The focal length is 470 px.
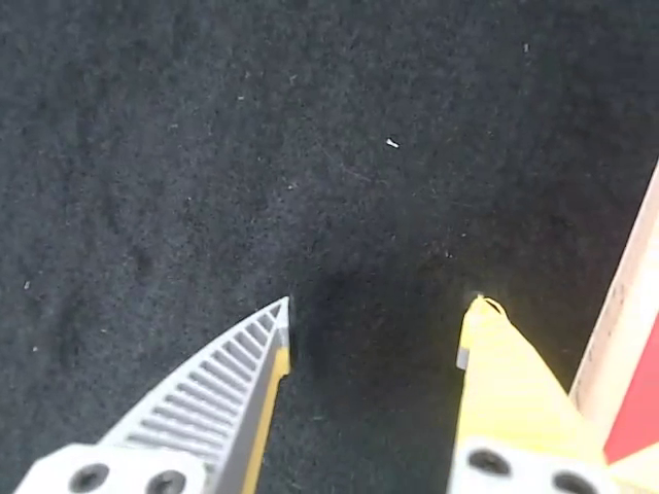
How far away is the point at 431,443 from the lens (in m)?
0.14

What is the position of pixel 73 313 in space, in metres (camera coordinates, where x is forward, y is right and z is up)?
(0.136, -0.071, -0.021)

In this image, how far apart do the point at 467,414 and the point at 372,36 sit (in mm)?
101

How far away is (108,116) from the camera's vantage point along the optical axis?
134 millimetres

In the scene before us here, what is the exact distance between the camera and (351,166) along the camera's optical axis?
134mm

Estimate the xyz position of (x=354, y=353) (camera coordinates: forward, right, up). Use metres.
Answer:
(0.136, 0.011, -0.033)

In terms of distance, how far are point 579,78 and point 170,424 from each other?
0.14 metres

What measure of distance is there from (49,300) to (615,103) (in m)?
0.17

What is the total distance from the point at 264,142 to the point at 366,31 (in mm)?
42

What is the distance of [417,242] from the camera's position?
0.14m

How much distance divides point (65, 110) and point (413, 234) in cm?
10.5

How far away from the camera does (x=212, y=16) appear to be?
0.434ft

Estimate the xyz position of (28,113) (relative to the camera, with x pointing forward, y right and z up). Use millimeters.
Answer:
(134, -83, 36)

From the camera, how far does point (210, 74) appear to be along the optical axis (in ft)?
0.44

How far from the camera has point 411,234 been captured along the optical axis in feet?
0.44

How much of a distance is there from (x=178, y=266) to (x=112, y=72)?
0.06 metres

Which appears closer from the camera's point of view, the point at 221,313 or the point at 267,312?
the point at 267,312

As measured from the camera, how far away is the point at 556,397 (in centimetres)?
8.9

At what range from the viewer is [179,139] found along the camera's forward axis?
13.4 centimetres
